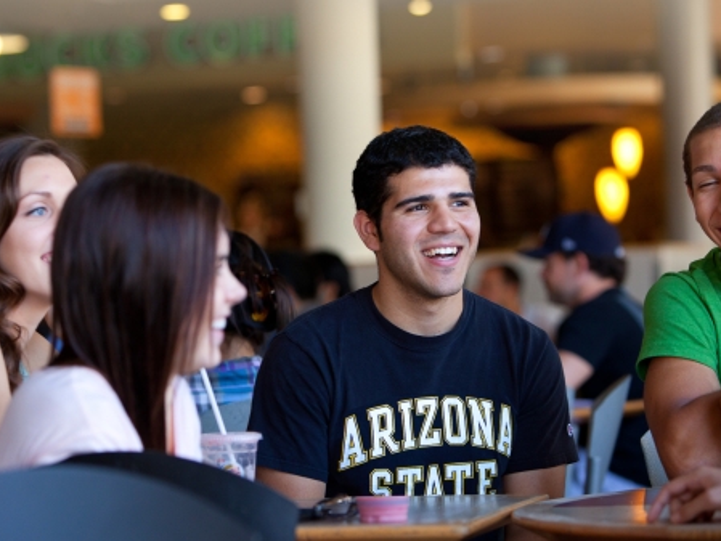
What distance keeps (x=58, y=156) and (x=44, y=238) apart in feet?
0.66

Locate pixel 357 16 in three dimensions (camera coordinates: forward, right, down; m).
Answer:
(7.96, -0.02, -1.63)

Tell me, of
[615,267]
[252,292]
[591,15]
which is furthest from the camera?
[591,15]

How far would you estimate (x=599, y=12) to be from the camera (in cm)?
1012

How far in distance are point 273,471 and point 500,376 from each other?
500mm

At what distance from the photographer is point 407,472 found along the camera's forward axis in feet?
7.89

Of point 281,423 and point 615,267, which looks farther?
point 615,267

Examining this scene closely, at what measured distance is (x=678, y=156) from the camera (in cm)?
974

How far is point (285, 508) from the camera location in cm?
145

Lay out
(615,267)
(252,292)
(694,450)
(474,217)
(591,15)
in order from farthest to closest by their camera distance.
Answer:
(591,15)
(615,267)
(252,292)
(474,217)
(694,450)

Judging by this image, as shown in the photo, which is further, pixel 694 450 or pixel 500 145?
pixel 500 145

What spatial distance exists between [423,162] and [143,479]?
1.46 metres

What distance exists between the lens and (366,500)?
1.89 meters

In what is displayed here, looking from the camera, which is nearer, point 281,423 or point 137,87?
point 281,423

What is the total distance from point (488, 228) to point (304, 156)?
8.23 m

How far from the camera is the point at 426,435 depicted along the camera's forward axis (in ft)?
7.96

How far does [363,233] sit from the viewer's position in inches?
106

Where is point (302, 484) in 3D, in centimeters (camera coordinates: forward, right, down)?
(241, -11, 42)

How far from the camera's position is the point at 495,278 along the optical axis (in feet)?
22.6

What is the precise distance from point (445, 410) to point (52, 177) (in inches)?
34.8

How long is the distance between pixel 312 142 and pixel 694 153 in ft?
19.0

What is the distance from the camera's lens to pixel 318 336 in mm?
2524

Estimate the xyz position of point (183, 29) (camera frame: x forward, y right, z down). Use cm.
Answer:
(991, -142, -194)
